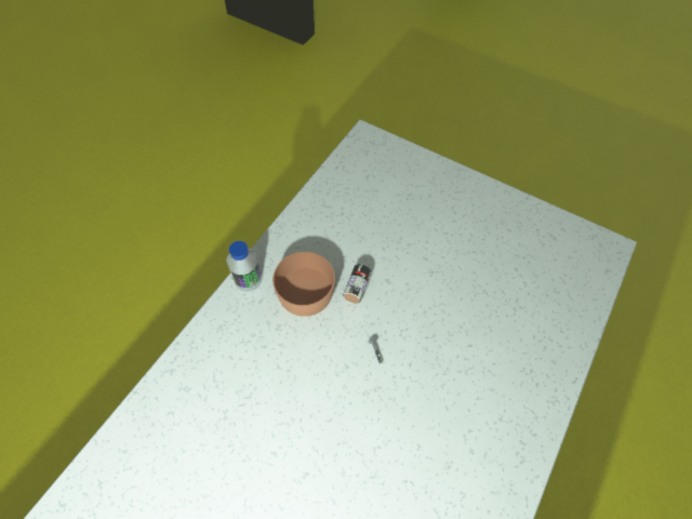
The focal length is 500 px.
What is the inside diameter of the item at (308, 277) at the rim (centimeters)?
10.1
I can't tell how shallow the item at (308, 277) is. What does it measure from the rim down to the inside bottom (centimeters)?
4.7
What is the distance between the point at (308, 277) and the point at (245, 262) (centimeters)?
12.8
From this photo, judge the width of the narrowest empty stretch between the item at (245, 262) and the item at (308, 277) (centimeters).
2.9
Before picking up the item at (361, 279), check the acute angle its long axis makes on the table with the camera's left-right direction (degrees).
71
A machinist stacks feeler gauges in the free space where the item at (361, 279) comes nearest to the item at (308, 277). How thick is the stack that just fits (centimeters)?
1.7
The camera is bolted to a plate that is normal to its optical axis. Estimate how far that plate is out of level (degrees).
31
